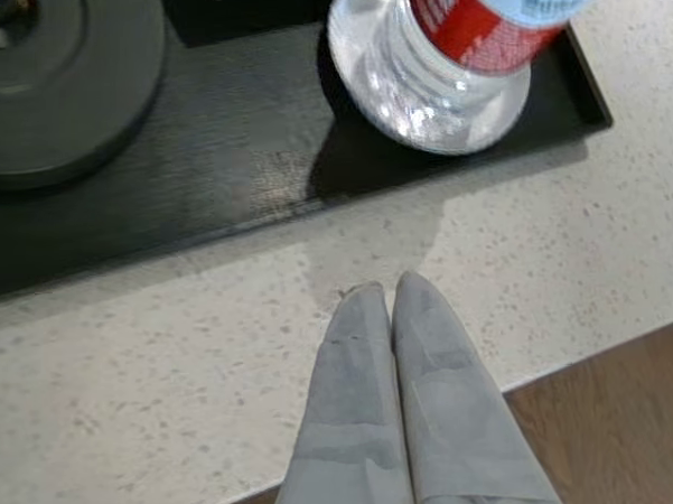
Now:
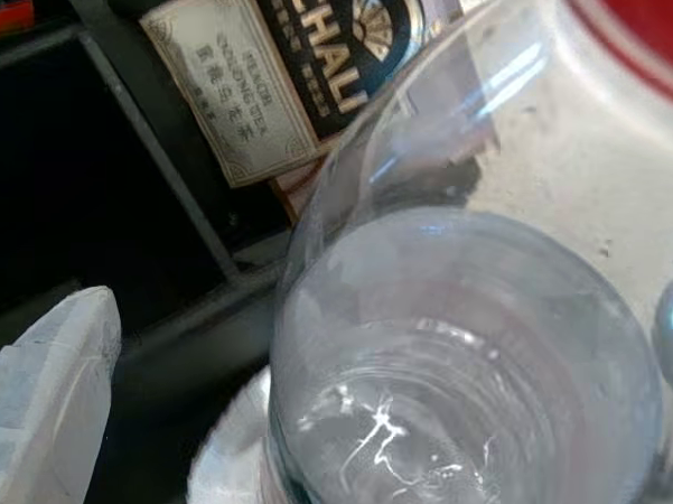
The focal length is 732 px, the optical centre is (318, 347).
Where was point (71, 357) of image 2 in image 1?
out of view
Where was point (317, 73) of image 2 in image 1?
out of view
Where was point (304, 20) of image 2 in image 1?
out of view
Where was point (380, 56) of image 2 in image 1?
out of view
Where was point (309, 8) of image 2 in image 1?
out of view
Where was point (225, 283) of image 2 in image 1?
out of view
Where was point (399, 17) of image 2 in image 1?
out of view
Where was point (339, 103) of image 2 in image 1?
out of view
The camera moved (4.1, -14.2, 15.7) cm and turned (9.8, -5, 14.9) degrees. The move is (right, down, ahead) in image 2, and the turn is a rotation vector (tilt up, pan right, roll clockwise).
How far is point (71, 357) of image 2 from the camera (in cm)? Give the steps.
Match in image 1: out of view, so can't triangulate
Depth ≈ 11.0 cm
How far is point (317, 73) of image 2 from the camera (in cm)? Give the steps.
Match in image 1: out of view, so can't triangulate
Depth ≈ 19.6 cm
